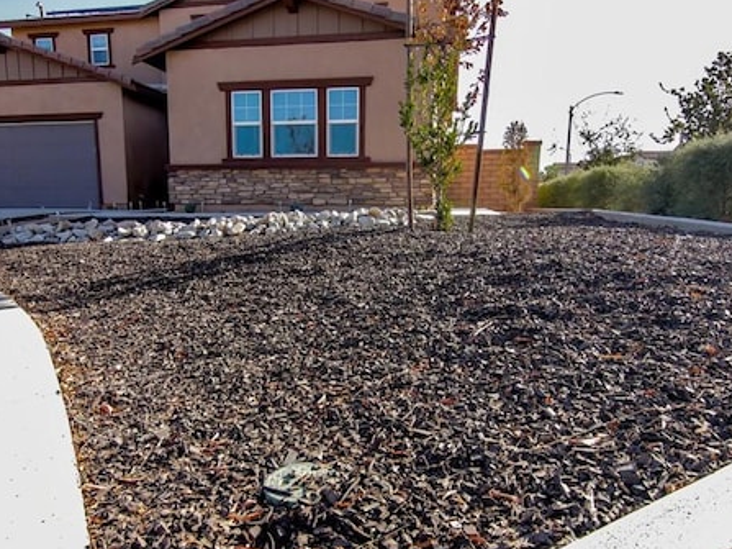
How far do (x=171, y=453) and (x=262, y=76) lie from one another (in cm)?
1158

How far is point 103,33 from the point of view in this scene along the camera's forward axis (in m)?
17.7

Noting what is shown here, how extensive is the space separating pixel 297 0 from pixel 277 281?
370 inches

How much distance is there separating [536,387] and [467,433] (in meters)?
0.54

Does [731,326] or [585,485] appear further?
[731,326]

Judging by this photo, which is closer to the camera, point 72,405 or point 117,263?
point 72,405

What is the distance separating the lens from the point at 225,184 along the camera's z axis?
12.9 m

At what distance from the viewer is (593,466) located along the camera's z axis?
80.2 inches

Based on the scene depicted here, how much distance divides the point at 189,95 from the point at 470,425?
40.8 feet

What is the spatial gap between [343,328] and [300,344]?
0.34 m

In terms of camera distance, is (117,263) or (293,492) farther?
(117,263)

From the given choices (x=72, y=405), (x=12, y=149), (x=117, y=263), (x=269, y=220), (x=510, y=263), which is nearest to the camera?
(x=72, y=405)

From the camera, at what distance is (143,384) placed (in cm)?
302

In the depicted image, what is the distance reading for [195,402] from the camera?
109 inches

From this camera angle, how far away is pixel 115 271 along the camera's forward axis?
19.2 feet

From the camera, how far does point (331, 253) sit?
5736mm

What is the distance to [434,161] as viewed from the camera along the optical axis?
7.28 metres

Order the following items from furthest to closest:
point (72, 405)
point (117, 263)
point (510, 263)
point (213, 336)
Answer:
point (117, 263), point (510, 263), point (213, 336), point (72, 405)

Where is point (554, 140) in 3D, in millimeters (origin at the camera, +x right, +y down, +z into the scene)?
(9662, -6883, 28753)

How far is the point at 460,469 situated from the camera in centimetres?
208

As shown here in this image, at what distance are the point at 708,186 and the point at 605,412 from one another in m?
8.99

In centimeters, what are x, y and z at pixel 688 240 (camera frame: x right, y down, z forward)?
(354, -38, 615)

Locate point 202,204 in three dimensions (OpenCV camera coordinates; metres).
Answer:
(-3.87, -1.66, 13.08)
